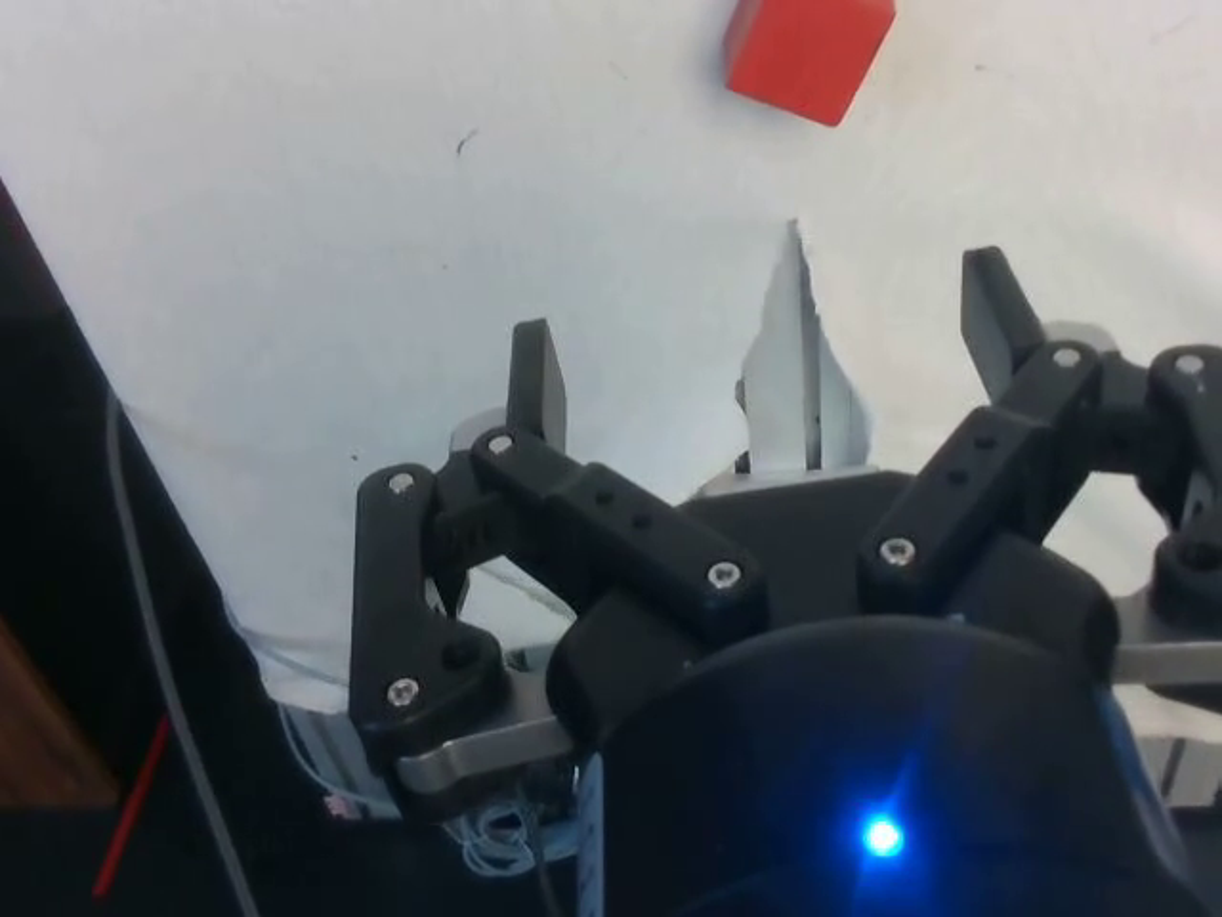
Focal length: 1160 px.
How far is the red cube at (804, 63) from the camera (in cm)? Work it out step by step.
Real span ≈ 5.5 cm
Edges: (726, 63), (871, 63)
Span in the image = 871 - 726 = 145 px
Depth = focal length × real span / span in the image = 1160 × 5.5 / 145 = 44.0 cm
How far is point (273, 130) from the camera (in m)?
0.533
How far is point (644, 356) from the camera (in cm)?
60.3
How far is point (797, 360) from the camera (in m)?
0.598
